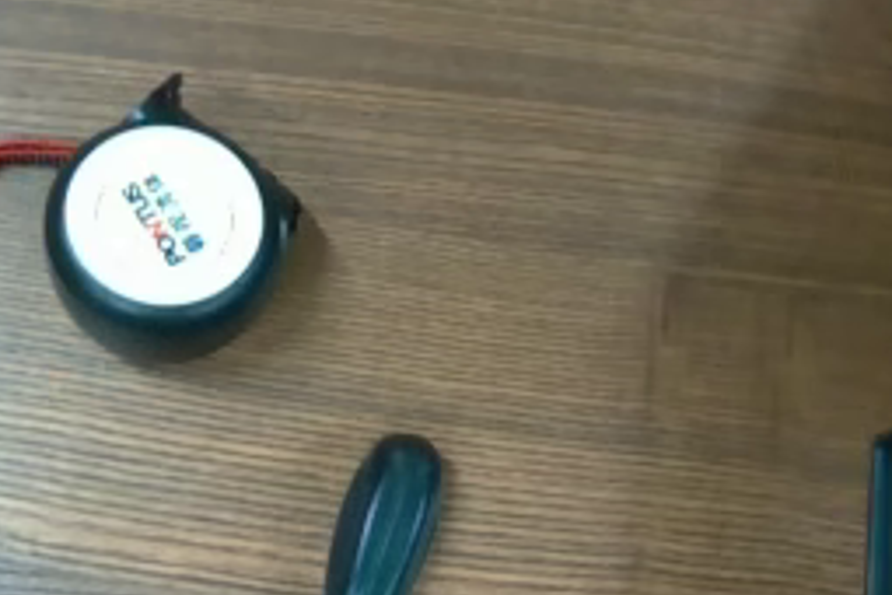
Set the gripper width for the round black tape measure at pixel (169, 218): how wide is it? Say it as you would aloud.
Five centimetres.
How far is the screwdriver at pixel (390, 516) located from the round black tape measure at pixel (169, 218)? Say it as you would aloud.
Nine centimetres.
